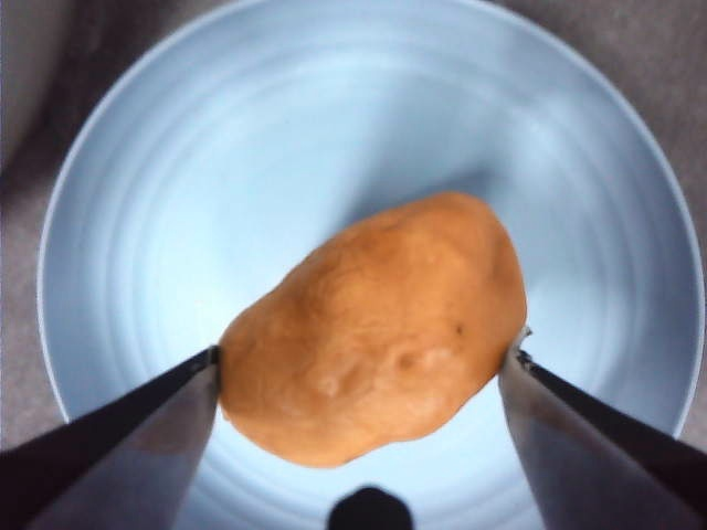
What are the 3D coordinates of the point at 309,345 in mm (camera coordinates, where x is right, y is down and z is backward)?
(-11, 18, -107)

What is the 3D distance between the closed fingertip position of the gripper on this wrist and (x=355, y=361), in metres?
0.030

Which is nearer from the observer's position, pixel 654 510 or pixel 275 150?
pixel 654 510

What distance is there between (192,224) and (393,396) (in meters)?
0.098

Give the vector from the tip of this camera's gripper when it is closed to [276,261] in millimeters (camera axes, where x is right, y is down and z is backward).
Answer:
(-29, -27, -36)

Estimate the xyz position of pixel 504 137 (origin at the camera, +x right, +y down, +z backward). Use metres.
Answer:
(0.043, -0.039, -0.152)

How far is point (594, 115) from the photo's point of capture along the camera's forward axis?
0.141 m

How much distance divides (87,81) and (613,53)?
0.173 metres

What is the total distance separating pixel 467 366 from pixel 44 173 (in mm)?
164

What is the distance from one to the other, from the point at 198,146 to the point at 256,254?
0.129 ft

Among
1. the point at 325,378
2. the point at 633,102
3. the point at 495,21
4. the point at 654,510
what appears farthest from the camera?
the point at 633,102

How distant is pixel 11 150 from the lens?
15.1cm

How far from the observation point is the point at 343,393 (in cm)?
10.4

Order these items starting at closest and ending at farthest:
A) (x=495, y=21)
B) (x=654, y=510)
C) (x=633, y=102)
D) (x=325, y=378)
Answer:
1. (x=654, y=510)
2. (x=325, y=378)
3. (x=495, y=21)
4. (x=633, y=102)

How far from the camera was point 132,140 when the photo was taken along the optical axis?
153 mm

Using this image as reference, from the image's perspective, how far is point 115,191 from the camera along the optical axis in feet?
0.518

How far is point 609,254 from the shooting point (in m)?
0.155

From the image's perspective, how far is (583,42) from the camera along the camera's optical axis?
0.155 metres

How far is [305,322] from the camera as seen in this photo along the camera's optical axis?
110mm

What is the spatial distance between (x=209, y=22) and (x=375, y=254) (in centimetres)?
8.6

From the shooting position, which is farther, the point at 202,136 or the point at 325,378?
the point at 202,136

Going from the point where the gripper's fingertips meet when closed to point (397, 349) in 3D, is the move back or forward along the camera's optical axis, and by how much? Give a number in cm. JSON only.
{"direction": "back", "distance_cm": 3.0}

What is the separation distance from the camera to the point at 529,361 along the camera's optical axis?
121 millimetres

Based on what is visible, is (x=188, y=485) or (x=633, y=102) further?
(x=633, y=102)

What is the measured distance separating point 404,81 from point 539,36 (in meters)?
0.039

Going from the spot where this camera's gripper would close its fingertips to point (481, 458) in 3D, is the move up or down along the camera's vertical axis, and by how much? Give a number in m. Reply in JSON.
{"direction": "down", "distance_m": 0.042}

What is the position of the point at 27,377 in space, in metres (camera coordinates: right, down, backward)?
(-0.130, 0.044, -0.194)
